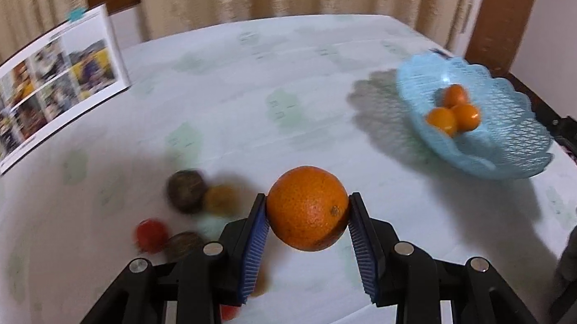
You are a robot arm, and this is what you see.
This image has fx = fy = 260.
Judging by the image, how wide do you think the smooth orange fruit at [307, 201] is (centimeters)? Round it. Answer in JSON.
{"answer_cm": 4}
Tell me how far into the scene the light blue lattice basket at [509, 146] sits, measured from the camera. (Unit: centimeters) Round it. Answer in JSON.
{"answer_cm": 26}
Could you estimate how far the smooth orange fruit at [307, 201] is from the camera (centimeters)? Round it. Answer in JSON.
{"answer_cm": 10}
